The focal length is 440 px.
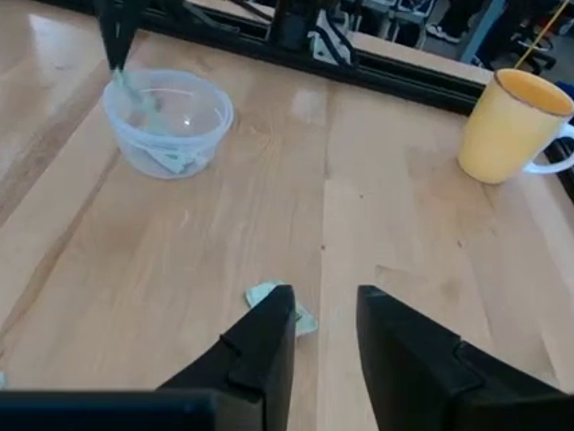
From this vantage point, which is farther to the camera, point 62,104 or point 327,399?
point 62,104

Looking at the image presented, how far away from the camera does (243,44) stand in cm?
55.2

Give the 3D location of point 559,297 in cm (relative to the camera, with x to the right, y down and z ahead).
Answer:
(24.3, 7.3, 38.5)

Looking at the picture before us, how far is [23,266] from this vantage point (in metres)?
0.284

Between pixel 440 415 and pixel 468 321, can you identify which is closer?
pixel 440 415

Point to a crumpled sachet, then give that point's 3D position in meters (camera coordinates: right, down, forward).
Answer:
[305,324], at (0.012, 0.075, 0.297)

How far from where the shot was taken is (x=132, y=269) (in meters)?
0.302

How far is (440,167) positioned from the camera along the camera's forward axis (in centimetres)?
48.7

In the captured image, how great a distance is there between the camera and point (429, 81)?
60.8 centimetres

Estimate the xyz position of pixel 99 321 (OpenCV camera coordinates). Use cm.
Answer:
(-11.8, 6.7, 27.0)

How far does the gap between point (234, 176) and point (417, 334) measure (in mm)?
332

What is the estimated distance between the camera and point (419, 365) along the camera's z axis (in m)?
0.068

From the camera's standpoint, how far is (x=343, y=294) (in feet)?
1.088

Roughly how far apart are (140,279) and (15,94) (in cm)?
24.4

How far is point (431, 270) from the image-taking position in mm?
371

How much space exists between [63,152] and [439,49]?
281.5cm

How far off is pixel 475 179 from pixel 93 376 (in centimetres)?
42.3

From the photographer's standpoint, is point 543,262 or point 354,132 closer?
point 543,262
